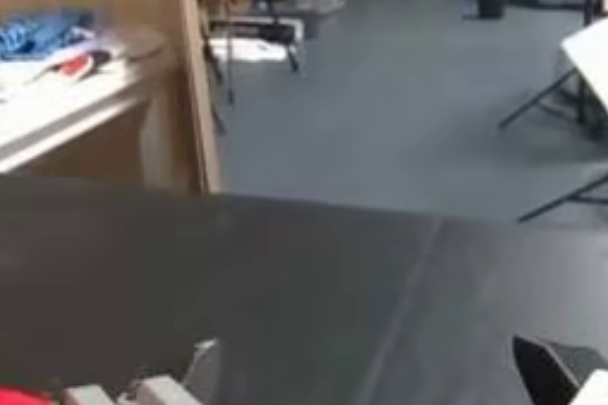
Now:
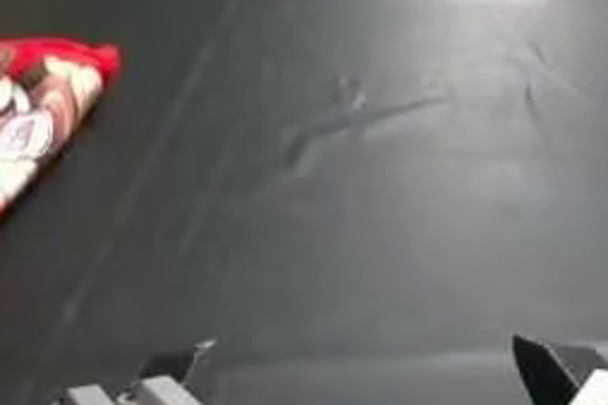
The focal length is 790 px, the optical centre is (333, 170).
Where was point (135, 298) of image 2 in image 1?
out of view
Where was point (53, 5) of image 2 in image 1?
[198, 265]
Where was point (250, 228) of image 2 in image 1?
out of view
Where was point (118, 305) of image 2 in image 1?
out of view
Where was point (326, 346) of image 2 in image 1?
out of view
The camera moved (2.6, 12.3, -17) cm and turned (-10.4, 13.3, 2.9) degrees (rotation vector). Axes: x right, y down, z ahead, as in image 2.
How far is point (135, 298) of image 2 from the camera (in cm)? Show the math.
In image 1: out of view, so can't triangulate
Depth: about 37.0 cm
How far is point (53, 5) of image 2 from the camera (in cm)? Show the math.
In image 1: (198, 265)
Lens distortion: small
Without the rotation = (198, 265) rotated by (10.4, -13.3, -2.9) degrees = (1, 134)
Disparity in y = 134 - 5 = 129 px
Pixels from centre = 134 - 170 = -36 px
Depth = (focal length * move down - pixels from centre * move ahead) / disparity = (790 * 12.3 - (-36) * (-17)) / 129 = (9717 - 612) / 129 = 9105 / 129 = 70.6 cm
